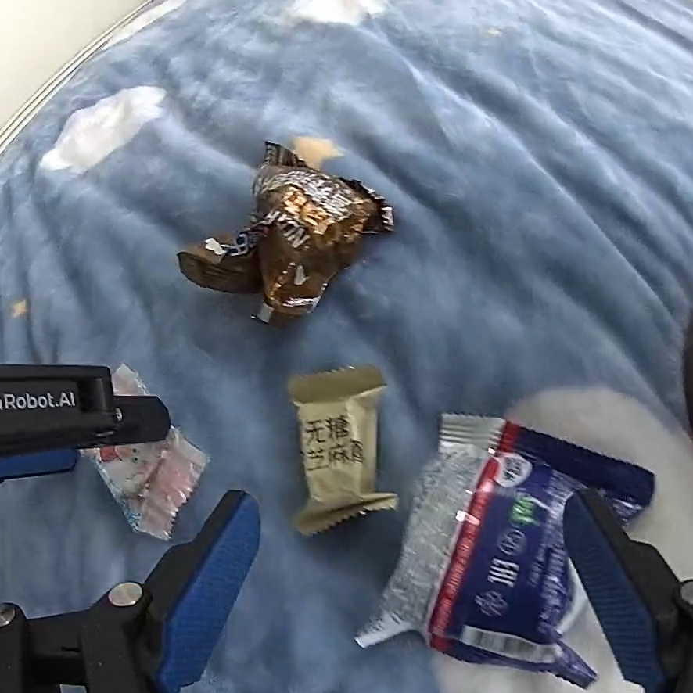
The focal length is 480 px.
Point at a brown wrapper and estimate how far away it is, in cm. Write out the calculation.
Pixel: (336, 403)
Endpoints: (330, 372), (347, 519)
Size in the image = sqrt((347 - 330)^2 + (519 - 372)^2) = 148 px
True size: about 5.3 cm
Depth = focal length * true size / size in the image = 480 * 5.3 / 148 = 17.2 cm
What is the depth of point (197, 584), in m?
0.07
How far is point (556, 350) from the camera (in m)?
0.18
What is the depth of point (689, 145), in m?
0.23
